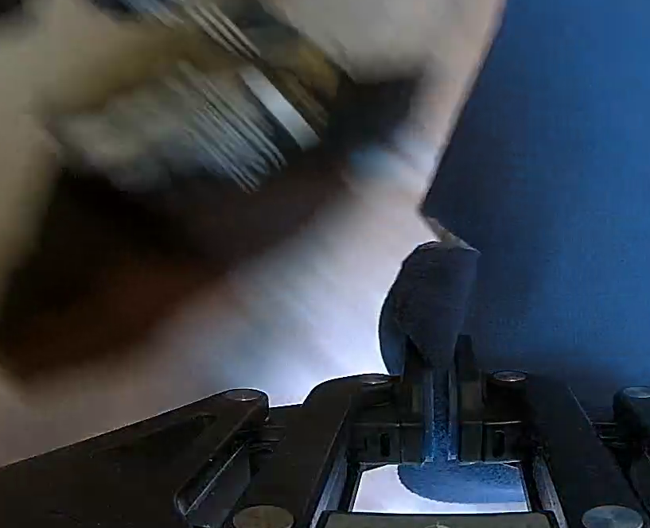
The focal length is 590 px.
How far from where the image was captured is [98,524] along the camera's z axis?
0.061 metres

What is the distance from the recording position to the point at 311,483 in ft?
0.223

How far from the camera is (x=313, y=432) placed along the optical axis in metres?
0.080

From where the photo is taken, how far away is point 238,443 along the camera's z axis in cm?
8.0

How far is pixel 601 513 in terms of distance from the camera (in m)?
0.057

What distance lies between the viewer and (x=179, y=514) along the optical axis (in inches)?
2.47

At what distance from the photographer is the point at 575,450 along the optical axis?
0.070m

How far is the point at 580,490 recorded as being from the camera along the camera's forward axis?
61 mm

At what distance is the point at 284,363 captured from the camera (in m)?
0.417

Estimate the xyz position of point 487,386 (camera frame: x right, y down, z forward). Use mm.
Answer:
(27, 21, 98)
